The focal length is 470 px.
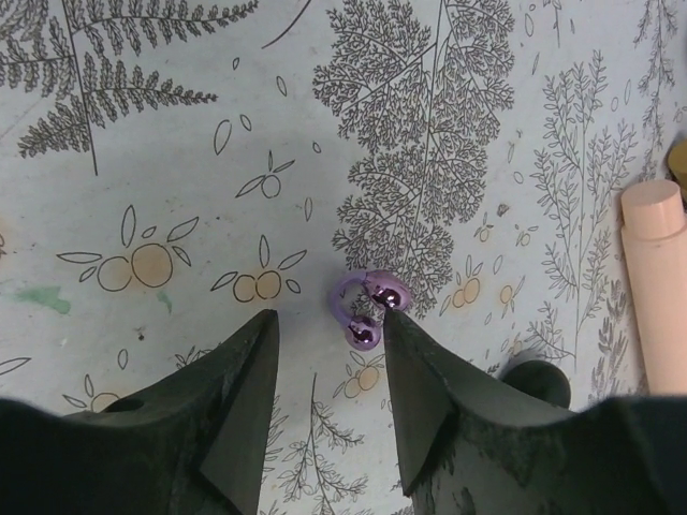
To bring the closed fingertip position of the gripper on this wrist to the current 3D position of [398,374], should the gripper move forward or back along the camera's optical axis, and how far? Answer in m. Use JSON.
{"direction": "back", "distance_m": 0.032}

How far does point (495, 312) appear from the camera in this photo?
0.708 ft

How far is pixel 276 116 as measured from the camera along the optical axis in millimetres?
138

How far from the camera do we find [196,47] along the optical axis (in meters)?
0.122

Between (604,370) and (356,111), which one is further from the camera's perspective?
(604,370)

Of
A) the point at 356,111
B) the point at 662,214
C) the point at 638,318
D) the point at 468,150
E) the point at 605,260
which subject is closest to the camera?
the point at 356,111

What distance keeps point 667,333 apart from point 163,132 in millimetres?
282

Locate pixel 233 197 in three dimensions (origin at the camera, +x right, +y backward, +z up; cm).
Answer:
(-3.3, -13.7, 1.8)

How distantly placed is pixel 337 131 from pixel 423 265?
6.5 centimetres

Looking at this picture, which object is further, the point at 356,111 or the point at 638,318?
the point at 638,318

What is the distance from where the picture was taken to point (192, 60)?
122mm

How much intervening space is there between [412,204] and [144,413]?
12.8 centimetres

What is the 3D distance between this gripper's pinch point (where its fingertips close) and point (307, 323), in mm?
15

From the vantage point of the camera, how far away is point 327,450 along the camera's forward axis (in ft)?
0.593

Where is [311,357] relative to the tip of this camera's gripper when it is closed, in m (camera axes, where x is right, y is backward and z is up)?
(-0.007, -0.017, -0.016)

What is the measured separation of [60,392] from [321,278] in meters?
0.084

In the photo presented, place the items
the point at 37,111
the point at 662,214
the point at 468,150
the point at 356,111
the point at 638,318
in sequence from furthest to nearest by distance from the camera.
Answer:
1. the point at 638,318
2. the point at 662,214
3. the point at 468,150
4. the point at 356,111
5. the point at 37,111

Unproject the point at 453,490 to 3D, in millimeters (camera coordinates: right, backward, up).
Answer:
(16, -66, -33)

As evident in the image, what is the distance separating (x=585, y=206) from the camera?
234 millimetres

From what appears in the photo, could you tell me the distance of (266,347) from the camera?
12.3 cm

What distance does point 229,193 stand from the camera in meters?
0.136

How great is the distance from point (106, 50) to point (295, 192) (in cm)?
6.3

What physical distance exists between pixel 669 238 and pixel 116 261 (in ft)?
0.816

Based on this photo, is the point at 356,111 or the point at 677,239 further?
the point at 677,239

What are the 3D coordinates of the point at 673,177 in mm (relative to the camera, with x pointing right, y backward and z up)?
(193, -274, 47)

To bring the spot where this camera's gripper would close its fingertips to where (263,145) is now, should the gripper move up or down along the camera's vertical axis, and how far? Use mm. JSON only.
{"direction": "up", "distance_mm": 53}

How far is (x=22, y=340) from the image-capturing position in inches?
4.55
